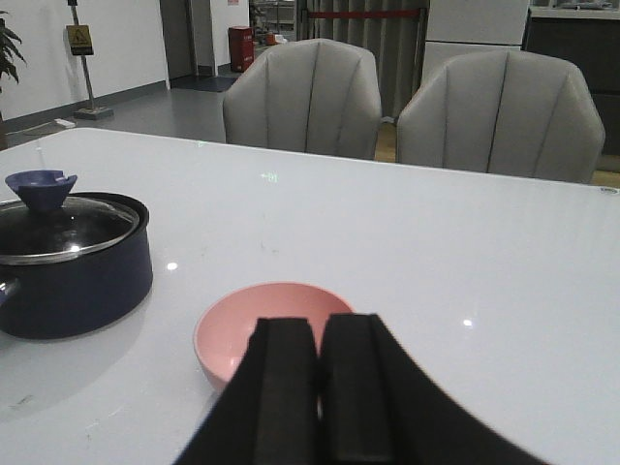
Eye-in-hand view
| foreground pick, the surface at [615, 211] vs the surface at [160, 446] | The surface at [160, 446] |
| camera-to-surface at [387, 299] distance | 526 millimeters |
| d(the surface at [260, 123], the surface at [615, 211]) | 990 millimeters |
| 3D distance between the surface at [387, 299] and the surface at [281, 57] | 1086 millimeters |
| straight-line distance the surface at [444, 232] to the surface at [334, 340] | 601 millimeters |
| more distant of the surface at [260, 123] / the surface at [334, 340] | The surface at [260, 123] |
